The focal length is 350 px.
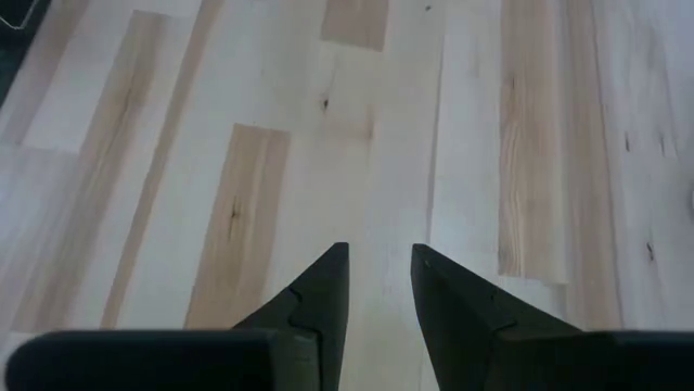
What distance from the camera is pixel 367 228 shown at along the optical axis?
0.215 meters

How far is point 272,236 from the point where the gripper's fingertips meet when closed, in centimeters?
11.4

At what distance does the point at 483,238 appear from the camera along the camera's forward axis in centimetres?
21.9

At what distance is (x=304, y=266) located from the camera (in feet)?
0.672

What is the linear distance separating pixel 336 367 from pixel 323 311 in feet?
0.075

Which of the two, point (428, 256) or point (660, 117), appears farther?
point (660, 117)

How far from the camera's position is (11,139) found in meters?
0.213

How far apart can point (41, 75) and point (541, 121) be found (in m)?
0.335

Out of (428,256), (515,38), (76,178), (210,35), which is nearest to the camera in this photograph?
(428,256)

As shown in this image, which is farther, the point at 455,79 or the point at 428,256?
the point at 455,79

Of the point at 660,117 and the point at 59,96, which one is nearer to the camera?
the point at 59,96

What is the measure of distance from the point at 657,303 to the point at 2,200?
39.5 cm

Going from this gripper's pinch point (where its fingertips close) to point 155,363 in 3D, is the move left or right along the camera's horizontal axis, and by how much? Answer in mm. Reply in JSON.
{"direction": "left", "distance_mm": 31}

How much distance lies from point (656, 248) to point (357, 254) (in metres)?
0.195

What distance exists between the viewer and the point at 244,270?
7.94 inches

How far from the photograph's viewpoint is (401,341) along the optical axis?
19.7 cm

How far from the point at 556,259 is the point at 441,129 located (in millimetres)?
109

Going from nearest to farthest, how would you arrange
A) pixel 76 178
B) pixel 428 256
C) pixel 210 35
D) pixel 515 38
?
pixel 428 256 < pixel 76 178 < pixel 210 35 < pixel 515 38

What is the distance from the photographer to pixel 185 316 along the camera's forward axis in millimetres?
192

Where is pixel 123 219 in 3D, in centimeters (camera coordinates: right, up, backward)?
(-13.3, -1.4, -20.4)

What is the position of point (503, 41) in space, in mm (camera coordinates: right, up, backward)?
(115, 116, -264)

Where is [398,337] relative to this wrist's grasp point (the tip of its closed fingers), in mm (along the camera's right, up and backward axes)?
(16, -61, -89)

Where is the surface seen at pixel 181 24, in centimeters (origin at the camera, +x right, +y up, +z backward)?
(-11.9, 12.0, -24.6)

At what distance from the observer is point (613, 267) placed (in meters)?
0.220

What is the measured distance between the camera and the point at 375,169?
0.226 meters

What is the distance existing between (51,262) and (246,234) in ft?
0.351

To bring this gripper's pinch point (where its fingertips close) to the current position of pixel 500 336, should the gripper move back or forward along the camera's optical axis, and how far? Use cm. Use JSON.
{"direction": "back", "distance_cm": 5.2}
